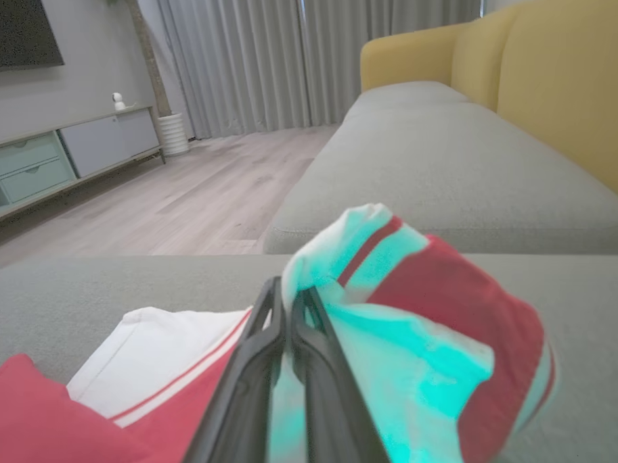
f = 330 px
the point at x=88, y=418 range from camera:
0.16 m.
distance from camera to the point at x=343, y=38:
3.26 m.
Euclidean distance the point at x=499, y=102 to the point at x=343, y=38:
2.40 m.
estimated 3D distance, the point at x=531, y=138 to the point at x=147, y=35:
3.33 m.
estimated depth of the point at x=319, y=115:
3.60 m.
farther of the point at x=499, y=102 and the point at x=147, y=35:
The point at x=147, y=35.
